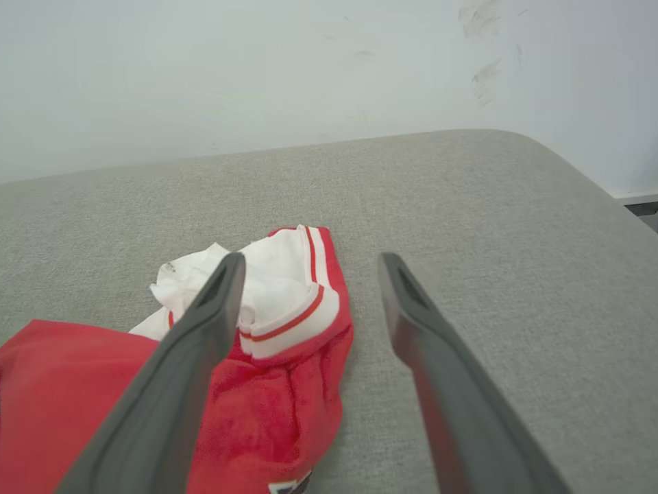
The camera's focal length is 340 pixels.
### Tell me the distance between the camera and the spot at pixel 106,230. Answer in a sentence.
The distance between the lens and the spot at pixel 106,230 is 30.6 cm.

### Say the depth of the sleeve @ 283,287. Answer in a sentence.
The camera sees the sleeve @ 283,287 at a depth of 16.7 cm.

### The white wall @ 214,68 — depth? Answer in a sentence.
Relative to the camera, the white wall @ 214,68 sits at a depth of 50.5 cm.

### Tell me whether the spot at pixel 168,207 is closer to the camera than the spot at pixel 608,44. Return a boolean.
true

### Estimate the camera's range to the spot at pixel 186,60. Answer in a sentence.
The camera sees the spot at pixel 186,60 at a depth of 49.3 cm.

### How much greater is the camera distance to the spot at pixel 515,100 than to the spot at pixel 577,462? Answer in a sentence.
The depth of the spot at pixel 515,100 exceeds that of the spot at pixel 577,462 by 42.4 cm.

### Please compute the straight-line distance between the spot at pixel 106,230 and the sleeve @ 283,287. Answer in a sentence.
The real-world distance between the spot at pixel 106,230 and the sleeve @ 283,287 is approximately 23.9 cm.

### Compute the depth of the spot at pixel 44,65 in camera coordinates. Answer in a sentence.
Relative to the camera, the spot at pixel 44,65 sits at a depth of 46.8 cm.

